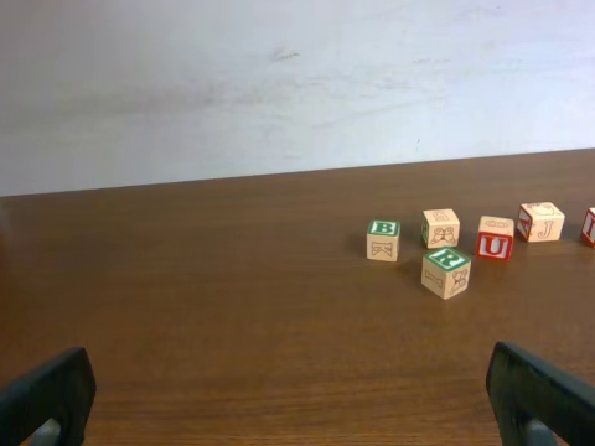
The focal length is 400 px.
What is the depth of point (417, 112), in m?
0.58
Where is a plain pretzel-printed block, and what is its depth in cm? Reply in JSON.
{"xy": [439, 218], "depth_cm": 40.8}
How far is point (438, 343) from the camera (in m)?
0.31
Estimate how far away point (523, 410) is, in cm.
8.0
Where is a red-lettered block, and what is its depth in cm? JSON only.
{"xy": [497, 229], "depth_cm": 37.9}
